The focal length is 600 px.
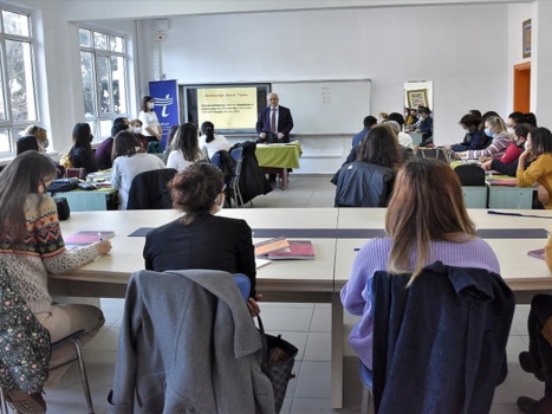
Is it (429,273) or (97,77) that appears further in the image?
(97,77)

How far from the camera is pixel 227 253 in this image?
208cm

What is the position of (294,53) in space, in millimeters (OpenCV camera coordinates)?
(323, -2616, 10281)

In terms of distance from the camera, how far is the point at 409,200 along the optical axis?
1.84 metres

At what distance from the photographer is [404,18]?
9.90 meters

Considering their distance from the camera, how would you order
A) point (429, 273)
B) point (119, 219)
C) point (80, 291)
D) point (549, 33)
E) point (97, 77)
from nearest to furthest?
point (429, 273)
point (80, 291)
point (119, 219)
point (549, 33)
point (97, 77)

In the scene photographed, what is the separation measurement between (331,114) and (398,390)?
28.9 ft

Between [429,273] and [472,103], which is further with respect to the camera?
[472,103]

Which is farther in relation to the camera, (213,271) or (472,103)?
(472,103)

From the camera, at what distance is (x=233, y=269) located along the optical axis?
2104mm

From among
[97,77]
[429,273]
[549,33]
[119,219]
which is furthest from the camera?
[97,77]

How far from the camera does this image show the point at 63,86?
8.13 m

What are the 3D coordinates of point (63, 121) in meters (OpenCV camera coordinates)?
(-2.87, -1.16, 8.11)

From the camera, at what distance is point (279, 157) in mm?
8703

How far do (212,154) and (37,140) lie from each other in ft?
7.75

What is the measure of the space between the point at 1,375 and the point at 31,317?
0.22 m

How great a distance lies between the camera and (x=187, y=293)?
180 centimetres

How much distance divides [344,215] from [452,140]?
24.2ft

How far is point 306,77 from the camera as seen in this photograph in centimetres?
1032

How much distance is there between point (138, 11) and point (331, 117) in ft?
12.4

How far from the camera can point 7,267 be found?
7.25 ft

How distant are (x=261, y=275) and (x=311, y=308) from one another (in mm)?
1721

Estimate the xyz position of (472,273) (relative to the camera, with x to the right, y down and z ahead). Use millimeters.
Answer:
(533, 181, 1634)
